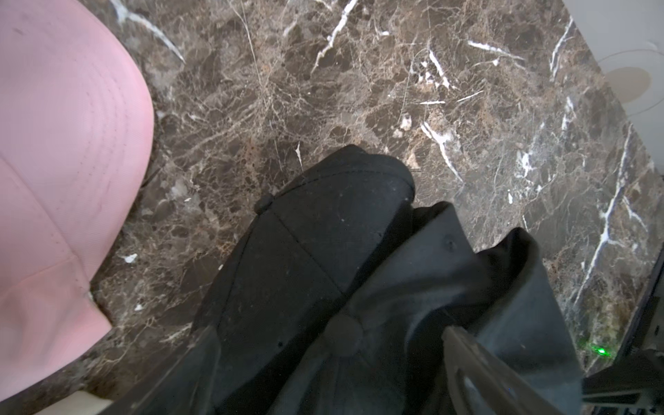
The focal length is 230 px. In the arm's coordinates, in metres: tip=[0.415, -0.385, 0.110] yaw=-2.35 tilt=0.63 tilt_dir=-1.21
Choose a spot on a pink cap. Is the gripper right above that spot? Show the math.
Pink cap: pixel (77, 120)
Where the gripper would land: (321, 325)
Error right in the picture ≈ -0.129 m
Error up in the picture ≈ 0.099 m
Picture right, in the arm's axes = (cos(yaw), sin(yaw)) = (cos(-2.35), sin(-2.35)) = (-0.703, -0.711)
Picture up, in the arm's axes = (-sin(yaw), cos(yaw)) = (0.711, -0.703)
Move = error right × picture right + error up × picture up = -0.129 × (-0.703, -0.711) + 0.099 × (0.711, -0.703) = (0.161, 0.022) m
Goal = tip + move = (0.415, -0.385) + (0.161, 0.022) = (0.576, -0.363) m
Length of the move = √(0.161² + 0.022²) = 0.162 m
Lined up (within 0.02 m)? 0.162 ≥ 0.02, so no
